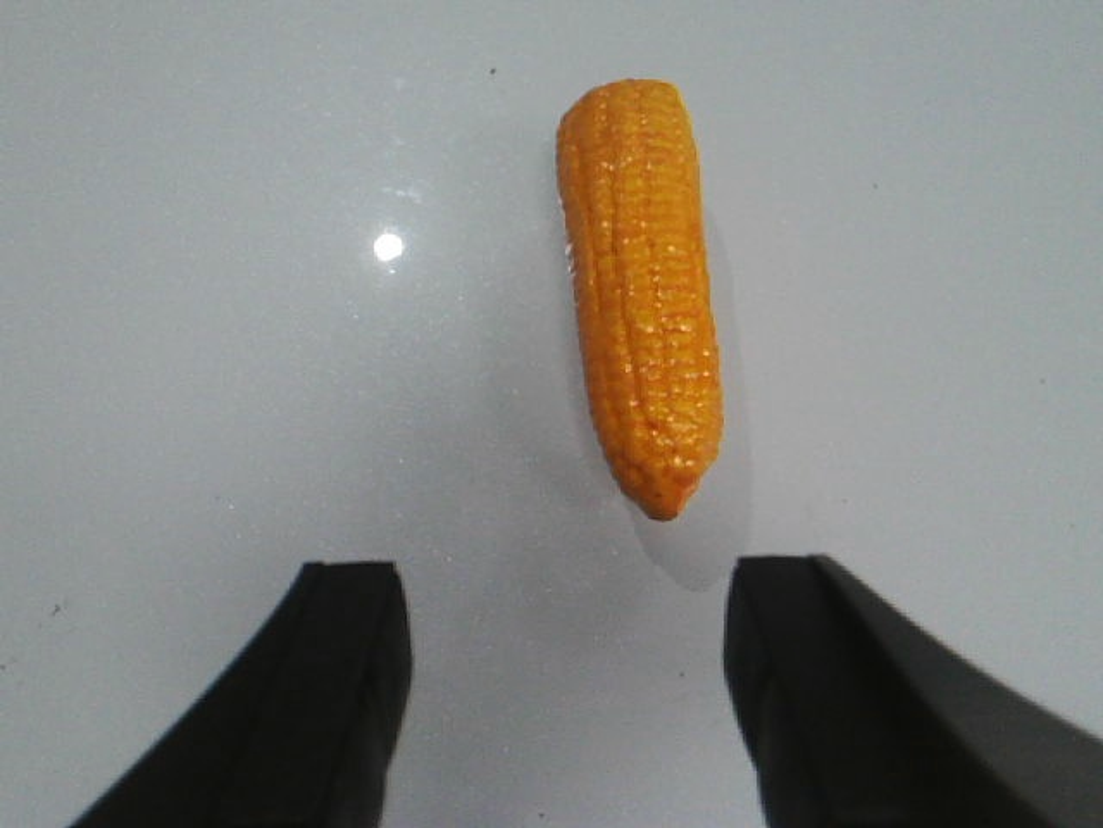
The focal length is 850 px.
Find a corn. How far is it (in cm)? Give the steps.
Location: (626, 154)
Edge pixels: (618, 82), (664, 518)
Apparent size = sqrt((664 - 618)**2 + (518 - 82)**2) = 438 px
Actual size ~ 13.2 cm
Distance from the camera = focal length * actual size / apparent size = 850 * 13.2 / 438 = 25.6 cm
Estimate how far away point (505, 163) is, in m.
0.305
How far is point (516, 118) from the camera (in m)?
0.311
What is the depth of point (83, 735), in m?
0.247
